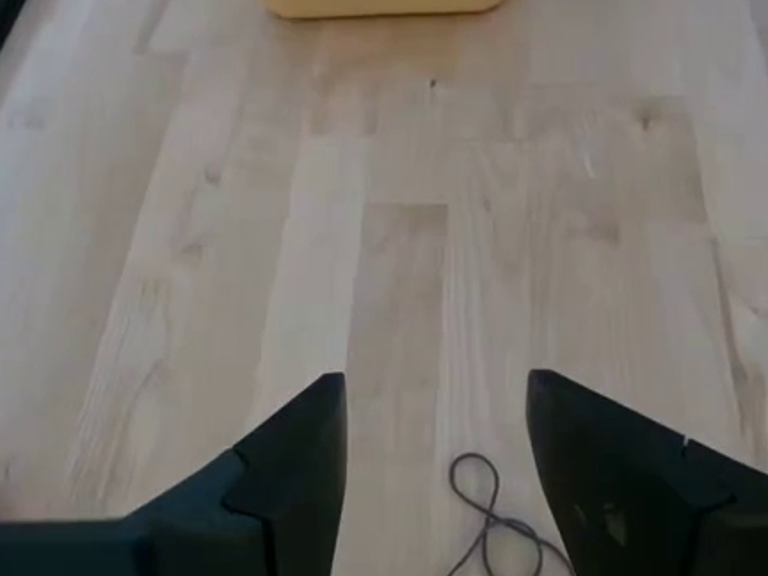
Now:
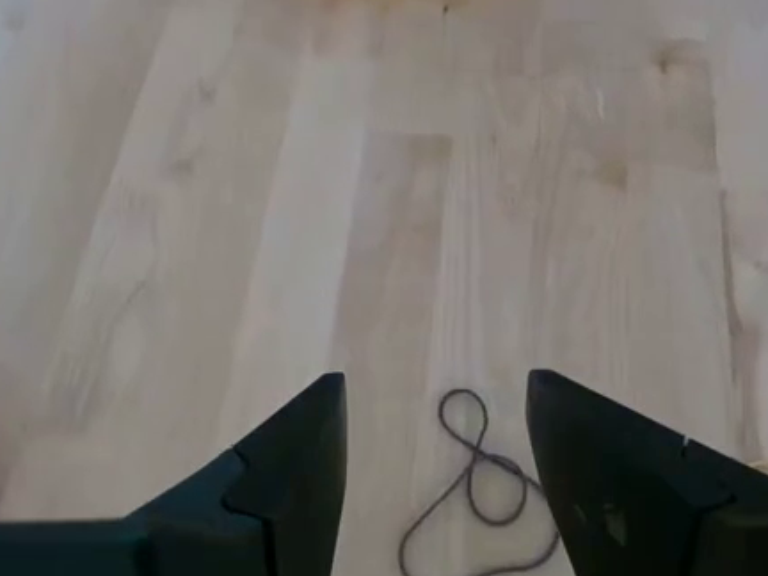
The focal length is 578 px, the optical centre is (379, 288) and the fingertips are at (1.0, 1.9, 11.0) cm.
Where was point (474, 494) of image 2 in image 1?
[490, 559]
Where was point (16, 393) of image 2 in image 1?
[40, 480]
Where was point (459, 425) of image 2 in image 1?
[470, 490]
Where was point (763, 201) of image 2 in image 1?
[755, 248]
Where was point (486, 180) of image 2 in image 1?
[482, 244]
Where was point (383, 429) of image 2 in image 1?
[395, 497]
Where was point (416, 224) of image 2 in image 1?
[418, 292]
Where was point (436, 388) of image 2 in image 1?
[445, 453]
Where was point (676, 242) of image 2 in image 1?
[672, 293]
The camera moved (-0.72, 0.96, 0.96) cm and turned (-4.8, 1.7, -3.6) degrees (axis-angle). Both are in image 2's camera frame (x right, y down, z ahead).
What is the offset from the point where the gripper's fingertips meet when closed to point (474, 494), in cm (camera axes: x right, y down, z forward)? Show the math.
Same point in image 1: (490, 559)
Lens distortion: small
Corrected for the turn = (490, 559) rotated by (4.8, -1.7, 3.6) degrees = (454, 507)
Disparity in x = 454 - 474 = -20 px
Pixels from centre = 454 - 379 = 75 px
Depth = (focal length × move right - pixels from centre × move ahead) / disparity = (578 × (-0.72) - 75 × 0.96) / (-20) = (-416.16 - 72) / (-20) = -488.16 / (-20) = 24.4 cm
Right of the camera = (x - centre x) × depth / focal length = (474 - 379) × 24.4 / 578 = 4.0 cm
Down from the camera = (y - centre y) × depth / focal length = (494 - 288) × 24.4 / 578 = 8.7 cm
Offset = (right, down, depth) - fingertips = (4.0, 8.7, 24.4) - (1.0, 1.9, 11.0) = (3.0, 6.8, 13.4) cm
Between the fingers? no
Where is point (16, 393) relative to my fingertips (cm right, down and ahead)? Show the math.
Same point in image 1: (40, 480)
Lens distortion: small
Corrected for the turn = (40, 480) rotated by (4.8, -1.7, 3.6) degrees = (15, 409)
Disparity in y = 409 - 393 = 16 px
Pixels from centre = 409 - 288 = 121 px
Depth = (focal length × move down - pixels from centre × move ahead) / disparity = (578 × 0.96 - 121 × 0.96) / 16 = (554.88 - 116.16) / 16 = 438.72 / 16 = 27.4 cm
Right of the camera ≈ -17.4 cm
Down from the camera ≈ 5.1 cm
Offset = (right, down, depth) - fingertips = (-17.4, 5.1, 27.4) - (1.0, 1.9, 11.0) = (-18.4, 3.2, 16.4) cm
Between the fingers? no
